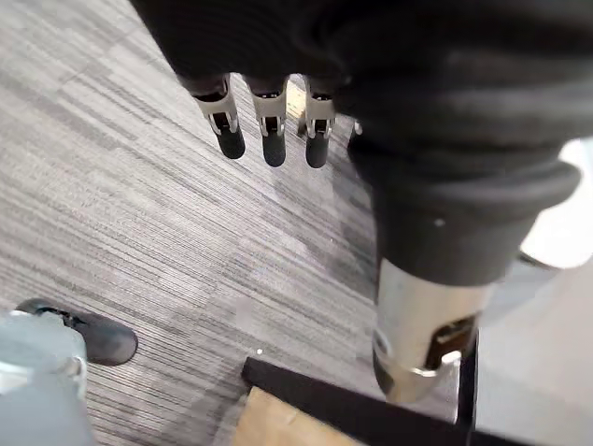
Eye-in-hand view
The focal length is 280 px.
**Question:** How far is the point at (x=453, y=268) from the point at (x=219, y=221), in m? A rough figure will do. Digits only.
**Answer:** 0.67

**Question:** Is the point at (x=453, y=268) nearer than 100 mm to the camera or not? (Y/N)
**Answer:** Y.

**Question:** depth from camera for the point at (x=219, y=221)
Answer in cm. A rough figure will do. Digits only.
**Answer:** 69

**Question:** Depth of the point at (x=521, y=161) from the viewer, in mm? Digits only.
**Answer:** 50

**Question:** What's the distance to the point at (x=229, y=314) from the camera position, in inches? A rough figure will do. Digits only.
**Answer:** 24

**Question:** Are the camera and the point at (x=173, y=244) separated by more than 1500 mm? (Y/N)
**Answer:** N.

